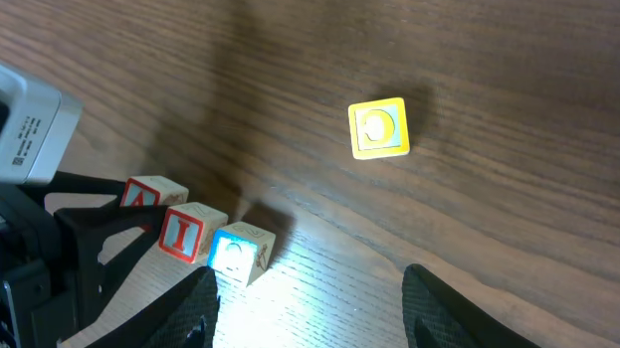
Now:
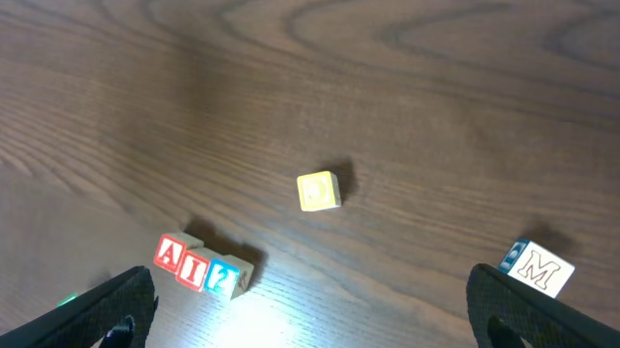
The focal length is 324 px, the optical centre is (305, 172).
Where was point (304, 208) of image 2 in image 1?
[357, 154]
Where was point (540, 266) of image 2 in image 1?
out of view
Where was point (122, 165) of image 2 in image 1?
[87, 82]
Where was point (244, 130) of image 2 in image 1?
[261, 34]
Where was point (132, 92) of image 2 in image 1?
out of view
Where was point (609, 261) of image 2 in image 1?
out of view
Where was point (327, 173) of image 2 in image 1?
[399, 102]
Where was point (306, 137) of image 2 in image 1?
[357, 46]
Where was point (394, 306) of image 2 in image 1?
[478, 303]
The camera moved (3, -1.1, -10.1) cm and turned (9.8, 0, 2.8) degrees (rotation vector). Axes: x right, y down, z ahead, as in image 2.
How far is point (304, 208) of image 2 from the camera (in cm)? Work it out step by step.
Match in image 1: (357, 154)
Lens distortion: small
Without the rotation = (357, 154) rotated by (-9.8, 0, -2.8) degrees = (358, 207)
Disparity in x = 358 - 304 = 54 px
Pixels from centre = 358 - 305 = 53 px
Depth = (focal length · move right - pixels from centre · move ahead) / disparity = (324 · 3 - 53 · (-10.1)) / 54 = (972 - (-535.3)) / 54 = 1507.3 / 54 = 27.9 cm
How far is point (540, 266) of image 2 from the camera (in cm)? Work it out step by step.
Match in image 1: out of view, so can't triangulate
Depth ≈ 21.9 cm
